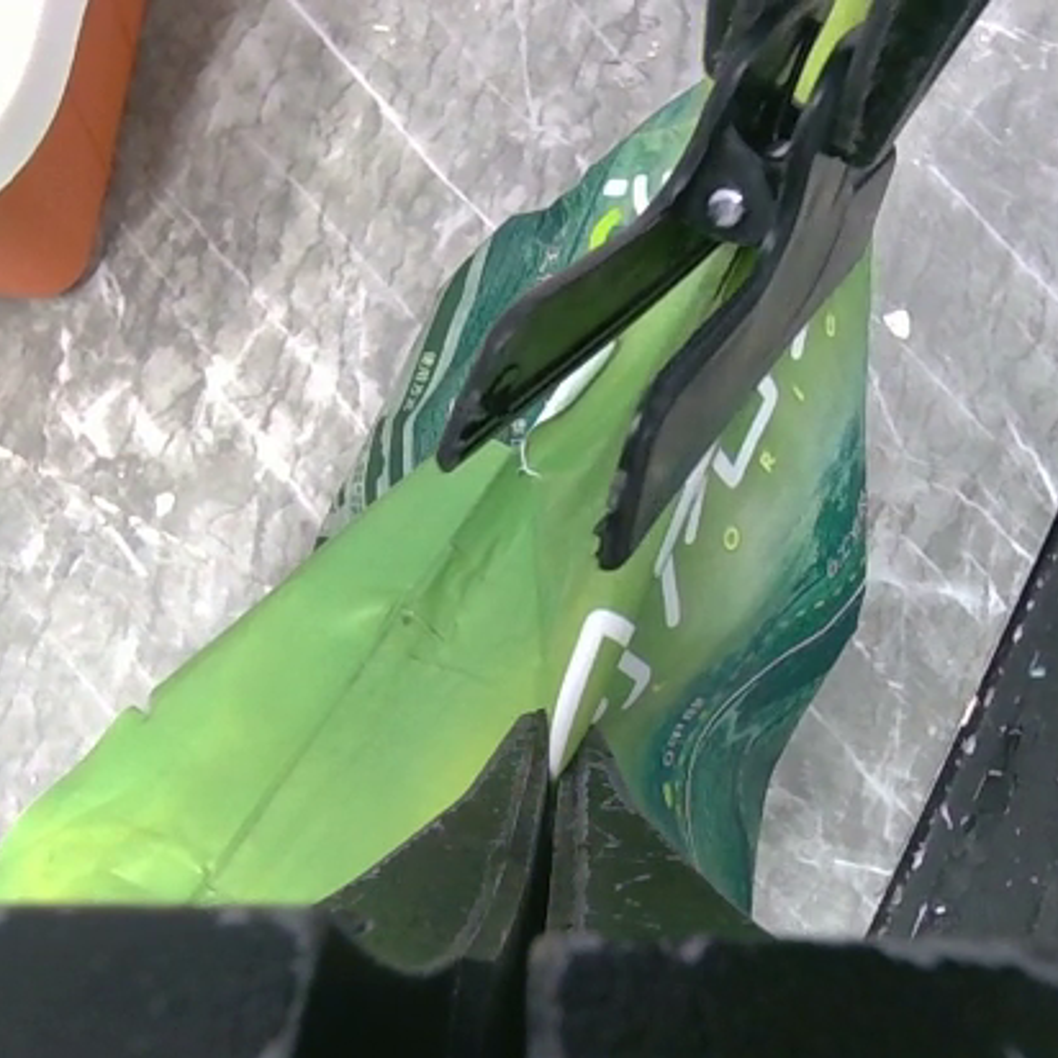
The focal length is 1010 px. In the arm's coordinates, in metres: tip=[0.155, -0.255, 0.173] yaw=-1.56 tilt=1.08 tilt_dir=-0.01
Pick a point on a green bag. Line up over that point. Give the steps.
Green bag: at (450, 609)
Going straight down, the gripper lands at: (575, 782)
Error right in the picture ≈ -0.022 m
Error up in the picture ≈ 0.025 m
Picture right, in the arm's axes = (cos(yaw), sin(yaw)) = (cos(-1.56), sin(-1.56)) = (0.011, -1.000)
Picture up, in the arm's axes = (-sin(yaw), cos(yaw)) = (1.000, 0.011)
Move = error right × picture right + error up × picture up = -0.022 × (0.011, -1.000) + 0.025 × (1.000, 0.011) = (0.025, 0.022) m
Goal = tip + move = (0.155, -0.255) + (0.025, 0.022) = (0.180, -0.233) m
Distance to move = √(0.025² + 0.022²) = 0.033 m
Already lined up (within 0.02 m)? 0.033 ≥ 0.02, so no
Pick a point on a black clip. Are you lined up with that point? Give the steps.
Black clip: at (766, 186)
Going straight down, the gripper lands at: (575, 782)
Error right in the picture ≈ 0.023 m
Error up in the picture ≈ 0.058 m
Picture right, in the arm's axes = (cos(yaw), sin(yaw)) = (cos(-1.56), sin(-1.56)) = (0.011, -1.000)
Picture up, in the arm's axes = (-sin(yaw), cos(yaw)) = (1.000, 0.011)
Move = error right × picture right + error up × picture up = 0.023 × (0.011, -1.000) + 0.058 × (1.000, 0.011) = (0.058, -0.022) m
Goal = tip + move = (0.155, -0.255) + (0.058, -0.022) = (0.213, -0.277) m
Distance to move = √(0.058² + (-0.022)²) = 0.062 m
Lined up (within 0.02 m)? 0.062 ≥ 0.02, so no
